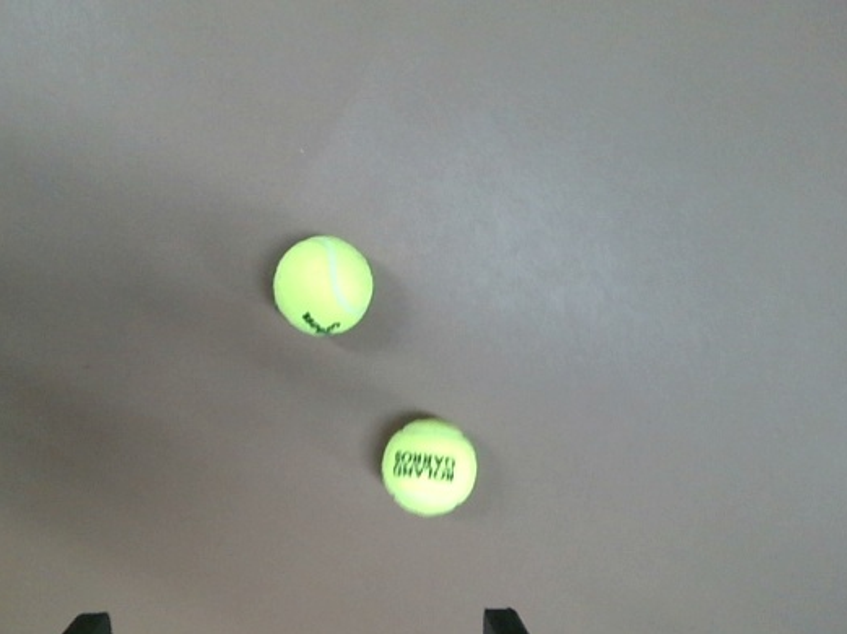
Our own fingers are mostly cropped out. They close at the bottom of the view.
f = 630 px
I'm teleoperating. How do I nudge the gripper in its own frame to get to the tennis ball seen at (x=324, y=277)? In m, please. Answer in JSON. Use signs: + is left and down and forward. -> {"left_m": -0.003, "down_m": -0.105, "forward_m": 0.257}
